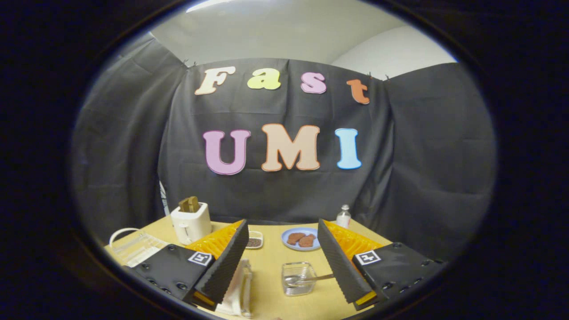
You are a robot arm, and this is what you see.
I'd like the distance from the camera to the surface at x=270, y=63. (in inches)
Around 33.4 inches.

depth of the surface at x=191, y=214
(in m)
The surface at x=191, y=214 sits about 0.427 meters away.

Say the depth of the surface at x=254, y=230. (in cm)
Maybe 68.3 centimeters.

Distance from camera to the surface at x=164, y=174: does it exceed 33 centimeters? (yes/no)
Yes.

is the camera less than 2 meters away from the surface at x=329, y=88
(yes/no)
Yes.

